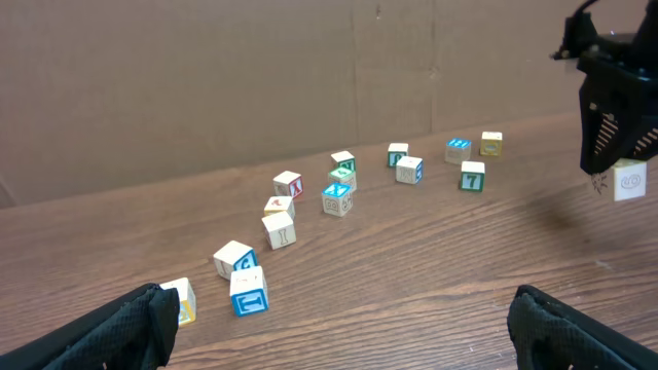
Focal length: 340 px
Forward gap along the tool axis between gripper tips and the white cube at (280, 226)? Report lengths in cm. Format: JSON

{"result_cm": 25.3}

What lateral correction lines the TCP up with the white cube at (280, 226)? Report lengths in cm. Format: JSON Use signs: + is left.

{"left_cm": 5.7}

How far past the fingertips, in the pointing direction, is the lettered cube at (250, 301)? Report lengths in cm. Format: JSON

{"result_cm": 15.6}

